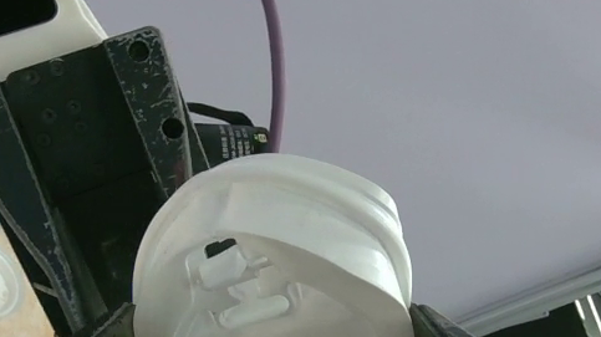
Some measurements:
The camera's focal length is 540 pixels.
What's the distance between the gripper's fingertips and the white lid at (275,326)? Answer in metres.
0.010
